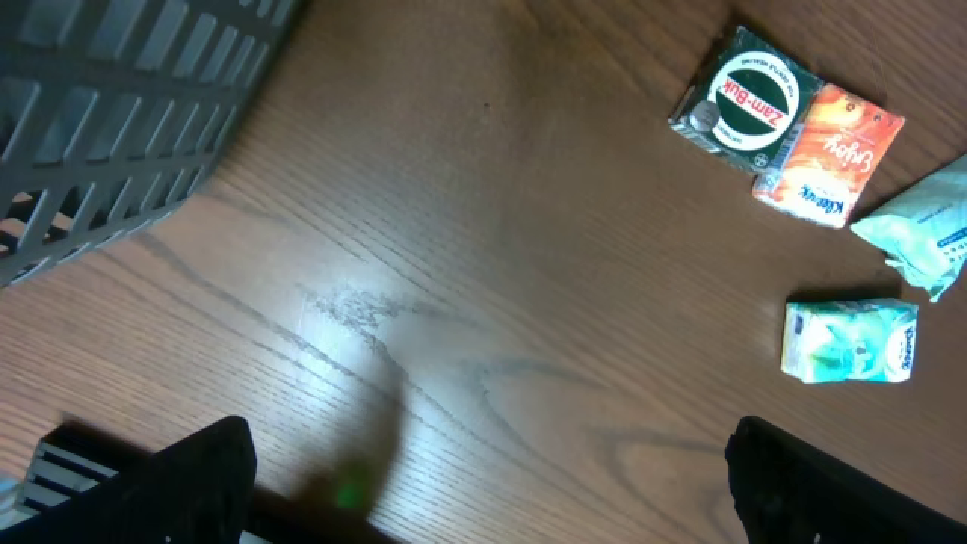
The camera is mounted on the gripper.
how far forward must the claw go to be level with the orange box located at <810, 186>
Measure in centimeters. 21.8 centimeters.
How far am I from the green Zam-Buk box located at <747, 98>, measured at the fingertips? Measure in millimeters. 282 millimeters.
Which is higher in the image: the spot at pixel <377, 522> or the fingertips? The fingertips.
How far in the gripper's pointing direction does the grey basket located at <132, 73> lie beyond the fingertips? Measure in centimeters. 10.8 centimeters.
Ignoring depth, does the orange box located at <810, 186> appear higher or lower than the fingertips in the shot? Higher.
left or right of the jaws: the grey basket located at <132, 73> Left.
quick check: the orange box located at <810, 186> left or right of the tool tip Right.
